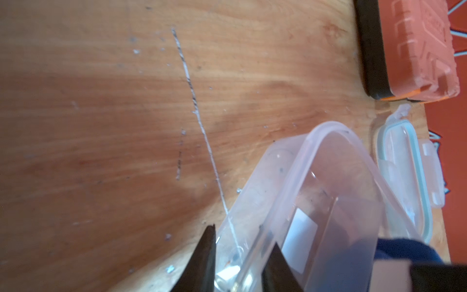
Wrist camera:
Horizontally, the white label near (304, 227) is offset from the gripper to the right.
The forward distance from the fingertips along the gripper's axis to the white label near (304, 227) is 44 mm.
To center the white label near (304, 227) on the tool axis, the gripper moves 66 mm to the right and 53 mm down.
